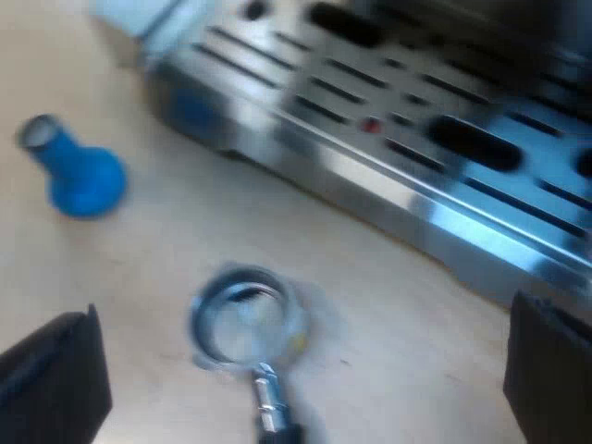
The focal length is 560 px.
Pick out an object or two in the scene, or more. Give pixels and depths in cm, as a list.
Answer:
- drip tray (416, 157): 30.4 cm
- blue tamper (80, 176): 35.2 cm
- metal holder (249, 319): 33.5 cm

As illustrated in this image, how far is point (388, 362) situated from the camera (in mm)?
316

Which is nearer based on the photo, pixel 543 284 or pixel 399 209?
pixel 543 284

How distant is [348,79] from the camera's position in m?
0.33

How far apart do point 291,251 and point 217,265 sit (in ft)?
0.15

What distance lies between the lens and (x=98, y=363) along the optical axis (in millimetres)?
102

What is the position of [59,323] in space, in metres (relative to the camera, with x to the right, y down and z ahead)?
(-0.040, 0.015, 0.093)

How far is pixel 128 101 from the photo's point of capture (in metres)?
0.41

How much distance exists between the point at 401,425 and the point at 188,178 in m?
0.20

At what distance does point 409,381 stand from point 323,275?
0.257 ft

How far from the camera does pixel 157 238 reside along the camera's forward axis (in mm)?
364

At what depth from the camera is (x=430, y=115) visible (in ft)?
1.03

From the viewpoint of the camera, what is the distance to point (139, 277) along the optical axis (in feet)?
1.16

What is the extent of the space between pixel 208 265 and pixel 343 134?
118 millimetres

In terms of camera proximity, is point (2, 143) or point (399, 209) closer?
point (399, 209)

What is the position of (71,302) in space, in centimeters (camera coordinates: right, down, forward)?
(-14.4, 4.3, 35.4)

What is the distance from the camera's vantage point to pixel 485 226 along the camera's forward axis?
284 mm

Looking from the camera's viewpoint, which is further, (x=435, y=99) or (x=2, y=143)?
(x=2, y=143)
